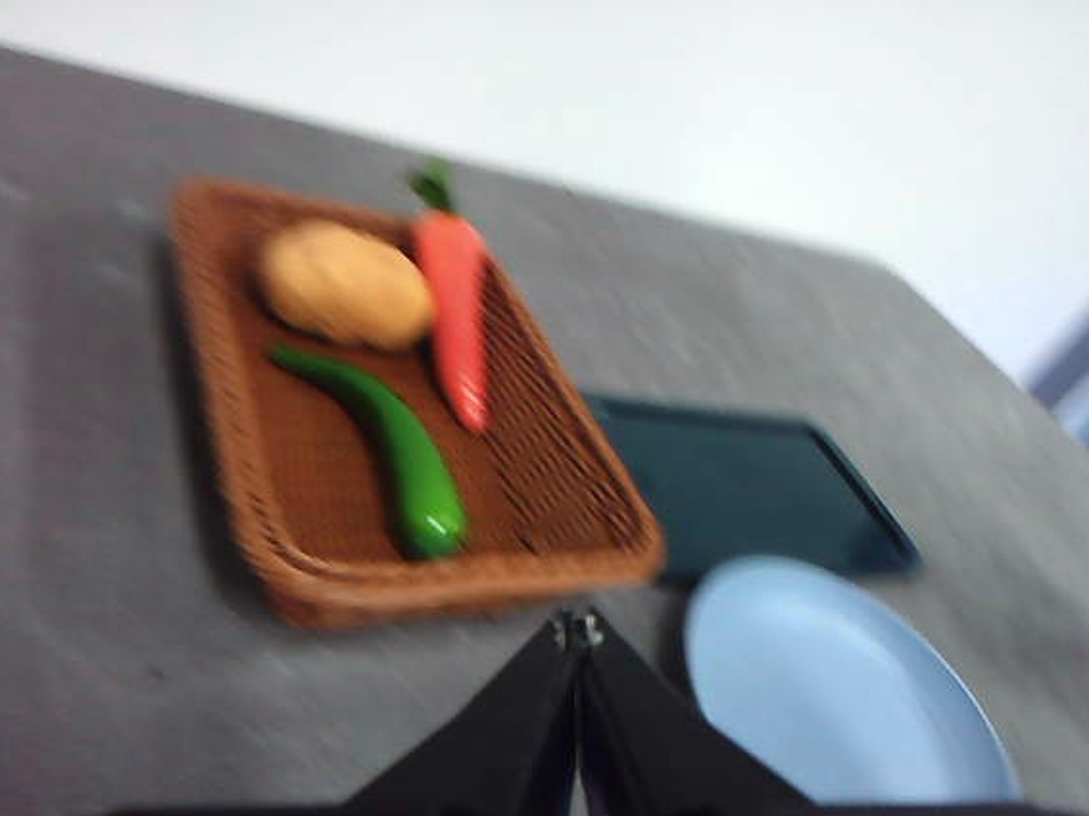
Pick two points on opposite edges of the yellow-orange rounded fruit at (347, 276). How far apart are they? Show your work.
True size: about 6.3 cm
Opposite edges: (325, 339), (363, 232)
Apparent size = sqrt((363 - 325)^2 + (339 - 232)^2) = 114 px
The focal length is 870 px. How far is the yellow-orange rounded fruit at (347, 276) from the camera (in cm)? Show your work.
Distance from the camera = focal length * true size / apparent size = 870 * 6.3 / 114 = 48.1 cm
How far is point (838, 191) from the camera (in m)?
1.064
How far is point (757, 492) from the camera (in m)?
0.610
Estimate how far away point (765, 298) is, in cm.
90.5
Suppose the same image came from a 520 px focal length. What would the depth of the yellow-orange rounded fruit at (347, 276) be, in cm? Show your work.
Distance from the camera = focal length * true size / apparent size = 520 * 6.3 / 114 = 28.7 cm
